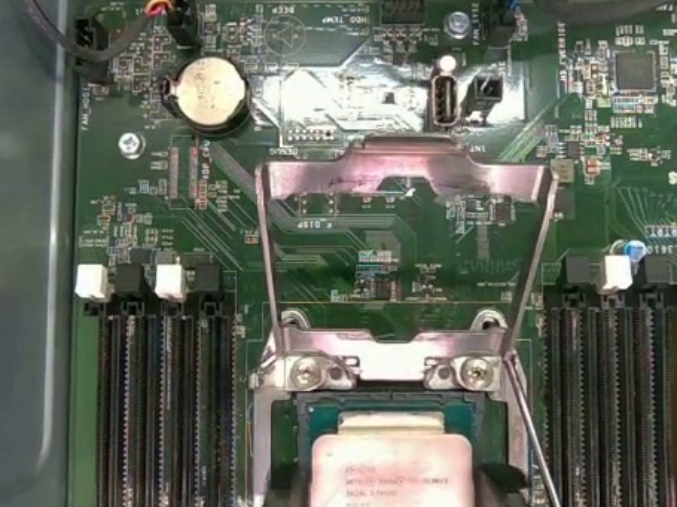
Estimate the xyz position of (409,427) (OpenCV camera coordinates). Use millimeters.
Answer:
(19, 46, 156)

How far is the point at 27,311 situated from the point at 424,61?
0.420ft

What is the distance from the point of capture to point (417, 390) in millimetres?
160

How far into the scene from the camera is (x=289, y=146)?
6.74 inches

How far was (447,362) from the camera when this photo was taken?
0.525 feet

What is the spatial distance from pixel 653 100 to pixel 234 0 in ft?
0.41

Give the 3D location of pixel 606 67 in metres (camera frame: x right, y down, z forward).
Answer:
(0.078, -0.054, 0.170)

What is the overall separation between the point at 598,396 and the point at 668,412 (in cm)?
1.9

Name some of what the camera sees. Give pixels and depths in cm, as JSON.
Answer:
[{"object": "cpu cover", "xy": [405, 173], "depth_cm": 16.8}, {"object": "round coin battery", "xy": [209, 94], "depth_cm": 16.7}]

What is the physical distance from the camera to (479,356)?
6.31 inches

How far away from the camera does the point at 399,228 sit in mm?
168

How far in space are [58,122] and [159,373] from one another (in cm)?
7.6

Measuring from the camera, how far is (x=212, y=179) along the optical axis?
0.561ft

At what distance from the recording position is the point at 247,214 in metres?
0.17

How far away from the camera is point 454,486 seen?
0.504 ft
